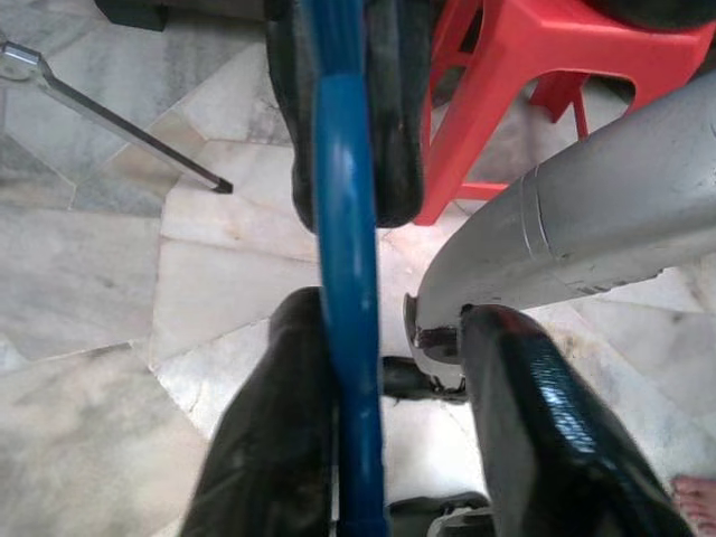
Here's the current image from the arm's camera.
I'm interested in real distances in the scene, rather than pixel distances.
Euclidean distance pixel column 613, row 46 to pixel column 531, row 253 - 0.39 meters
nearest to cam (pixel column 531, row 253|pixel column 318, row 137) - pixel column 318, row 137
measured distance pixel column 96, row 481 to pixel column 318, row 137 - 0.81 meters
pixel column 96, row 481 camera depth - 0.69 meters
depth at pixel column 449, row 502 - 0.69 meters
foreground pick, pixel column 613, row 46 vs pixel column 363, row 255 - pixel column 363, row 255
depth at pixel column 338, row 410 - 0.08 meters
pixel column 449, row 502–pixel column 338, row 410 distance - 0.71 meters
